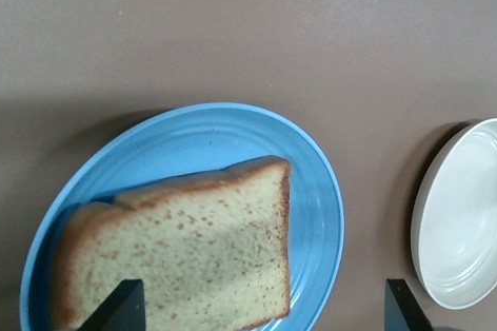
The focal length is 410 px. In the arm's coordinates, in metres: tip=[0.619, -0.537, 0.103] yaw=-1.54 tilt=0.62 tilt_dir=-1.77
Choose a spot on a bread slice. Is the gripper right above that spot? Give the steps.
Bread slice: pixel (202, 236)
Spot straight below the gripper: (192, 220)
Offset right in the picture ≈ 0.005 m
Offset up in the picture ≈ -0.012 m
Picture right, in the arm's axes = (cos(yaw), sin(yaw)) = (cos(-1.54), sin(-1.54)) = (0.031, -1.000)
Picture up, in the arm's axes = (-sin(yaw), cos(yaw)) = (1.000, 0.031)
Move = offset right * picture right + offset up * picture up = 0.005 * (0.031, -1.000) + (-0.012) * (1.000, 0.031) = (-0.012, -0.005) m
Goal = tip + move = (0.619, -0.537) + (-0.012, -0.005) = (0.607, -0.542) m
Length of the move = sqrt((-0.012)^2 + (-0.005)^2) = 0.013 m
Lined up (within 0.02 m)? 0.013 < 0.02, so yes
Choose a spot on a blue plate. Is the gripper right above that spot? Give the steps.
Blue plate: pixel (202, 136)
Spot straight below the gripper: (192, 220)
Offset right in the picture ≈ 0.018 m
Offset up in the picture ≈ 0.040 m
Picture right, in the arm's axes = (cos(yaw), sin(yaw)) = (cos(-1.54), sin(-1.54)) = (0.031, -1.000)
Picture up, in the arm's axes = (-sin(yaw), cos(yaw)) = (1.000, 0.031)
Move = offset right * picture right + offset up * picture up = 0.018 * (0.031, -1.000) + 0.040 * (1.000, 0.031) = (0.041, -0.017) m
Goal = tip + move = (0.619, -0.537) + (0.041, -0.017) = (0.660, -0.554) m
Length of the move = sqrt(0.041^2 + (-0.017)^2) = 0.044 m
Lined up (within 0.02 m)? 0.044 >= 0.02, so no
